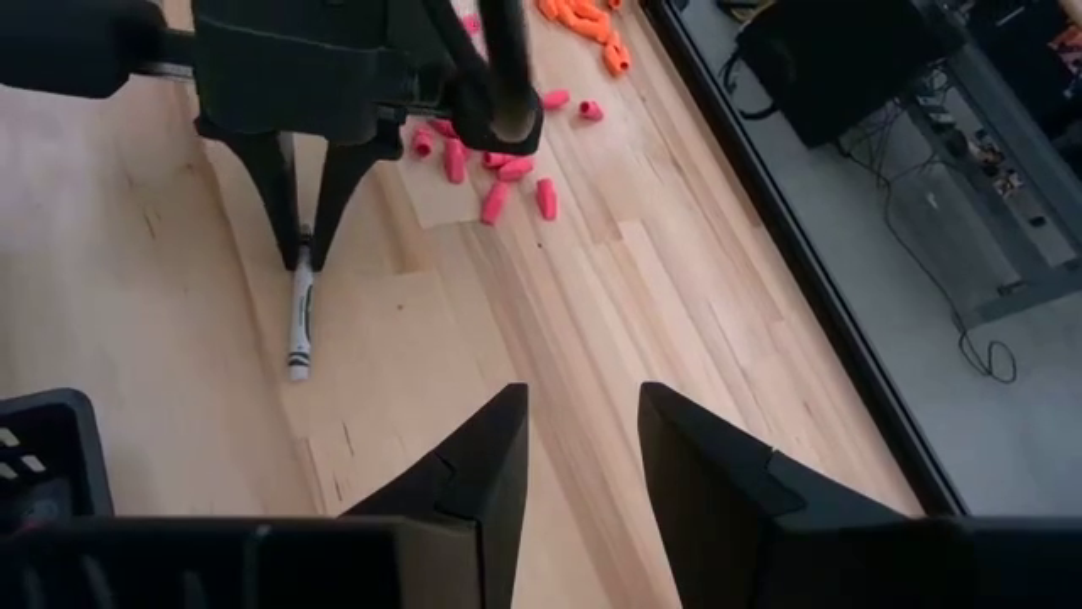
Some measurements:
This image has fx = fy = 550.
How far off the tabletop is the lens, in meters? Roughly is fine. about 0.26 m
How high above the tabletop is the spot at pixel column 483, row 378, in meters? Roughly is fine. about 0.00 m
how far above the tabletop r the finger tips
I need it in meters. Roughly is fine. about 0.17 m
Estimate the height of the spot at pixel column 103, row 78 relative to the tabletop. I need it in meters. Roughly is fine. about 0.07 m
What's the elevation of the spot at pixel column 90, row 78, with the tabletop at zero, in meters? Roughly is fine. about 0.07 m
